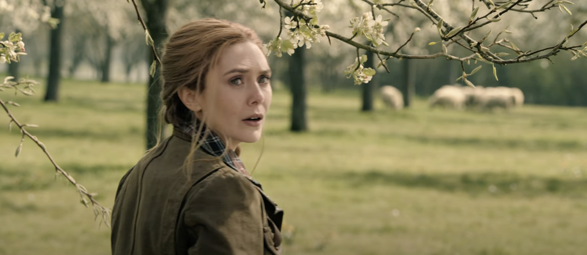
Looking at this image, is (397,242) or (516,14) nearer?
(397,242)

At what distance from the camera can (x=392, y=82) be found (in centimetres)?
6919

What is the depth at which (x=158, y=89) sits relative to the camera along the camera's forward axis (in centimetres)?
500

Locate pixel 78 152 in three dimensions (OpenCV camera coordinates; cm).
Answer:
(-476, 56, 1630)

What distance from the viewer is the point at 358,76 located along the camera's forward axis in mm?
2686

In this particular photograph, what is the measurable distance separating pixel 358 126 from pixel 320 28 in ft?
78.0

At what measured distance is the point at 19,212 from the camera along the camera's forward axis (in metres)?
10.3

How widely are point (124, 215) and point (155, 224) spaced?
25 cm

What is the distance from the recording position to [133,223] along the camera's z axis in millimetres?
2260

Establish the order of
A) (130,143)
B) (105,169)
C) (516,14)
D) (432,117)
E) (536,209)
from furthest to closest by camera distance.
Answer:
(516,14) > (432,117) > (130,143) > (105,169) > (536,209)

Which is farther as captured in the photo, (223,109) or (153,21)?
(153,21)

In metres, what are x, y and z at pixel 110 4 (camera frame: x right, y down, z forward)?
(-9.59, -6.44, 38.69)

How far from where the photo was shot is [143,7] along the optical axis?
9.70m

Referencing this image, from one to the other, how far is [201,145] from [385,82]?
69.1 metres

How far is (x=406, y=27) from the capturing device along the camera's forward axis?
35.3m

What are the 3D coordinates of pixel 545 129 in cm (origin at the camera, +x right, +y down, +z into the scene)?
(975, 8, 2850)

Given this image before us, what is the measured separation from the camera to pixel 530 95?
58125 mm

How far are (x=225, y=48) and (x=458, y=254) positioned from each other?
23.3ft

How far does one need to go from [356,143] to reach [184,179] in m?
18.5

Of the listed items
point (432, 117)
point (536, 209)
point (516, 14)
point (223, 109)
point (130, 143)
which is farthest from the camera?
point (516, 14)

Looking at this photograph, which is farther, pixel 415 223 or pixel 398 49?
pixel 415 223

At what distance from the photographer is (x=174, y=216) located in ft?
6.70

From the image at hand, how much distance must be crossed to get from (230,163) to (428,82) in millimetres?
63889
